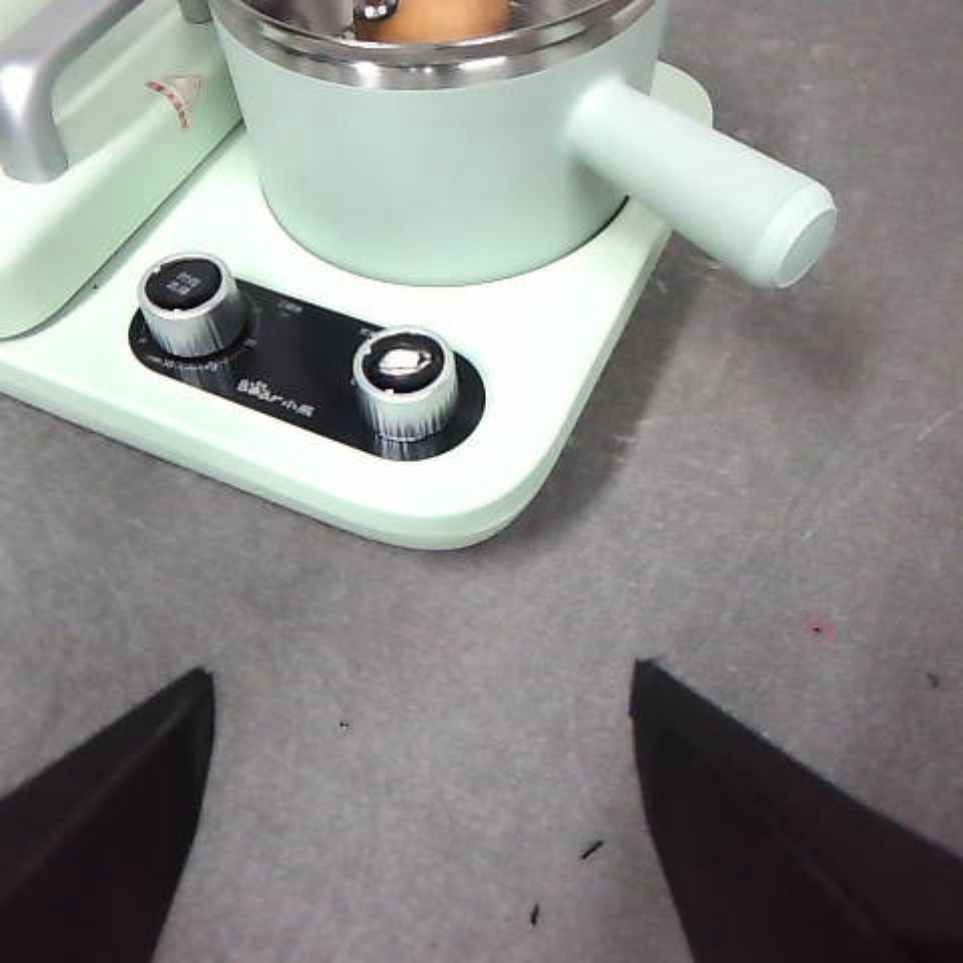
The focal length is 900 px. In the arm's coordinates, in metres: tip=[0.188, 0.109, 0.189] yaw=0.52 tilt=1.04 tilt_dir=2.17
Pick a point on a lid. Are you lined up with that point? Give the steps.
Lid: at (301, 35)
Going straight down, the gripper lands at: (492, 953)
Offset right in the image ≈ -0.038 m
Offset up in the image ≈ 0.215 m
Image right, in the arm's axes = (cos(yaw), sin(yaw)) = (cos(0.52), sin(0.52)) = (0.868, 0.497)
Image up, in the arm's axes = (-sin(yaw), cos(yaw)) = (-0.497, 0.868)
Move = offset right · image right + offset up · image up = -0.038 · (0.868, 0.497) + 0.215 · (-0.497, 0.868) = (-0.140, 0.168) m
New position = tip + move = (0.188, 0.109) + (-0.140, 0.168) = (0.048, 0.277) m
Distance to move = √((-0.140)² + 0.168²) = 0.219 m
Lined up (within 0.02 m)? 0.219 ≥ 0.02, so no
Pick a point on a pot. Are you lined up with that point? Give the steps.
Pot: at (456, 161)
Going straight down, the gripper lands at: (492, 953)
Offset right in the image ≈ 0.004 m
Offset up in the image ≈ 0.204 m
Image right, in the arm's axes = (cos(yaw), sin(yaw)) = (cos(0.52), sin(0.52)) = (0.868, 0.497)
Image up, in the arm's axes = (-sin(yaw), cos(yaw)) = (-0.497, 0.868)
Move = offset right · image right + offset up · image up = 0.004 · (0.868, 0.497) + 0.204 · (-0.497, 0.868) = (-0.098, 0.179) m
New position = tip + move = (0.188, 0.109) + (-0.098, 0.179) = (0.090, 0.288) m
Distance to move = √((-0.098)² + 0.179²) = 0.204 m
Lined up (within 0.02 m)? 0.204 ≥ 0.02, so no
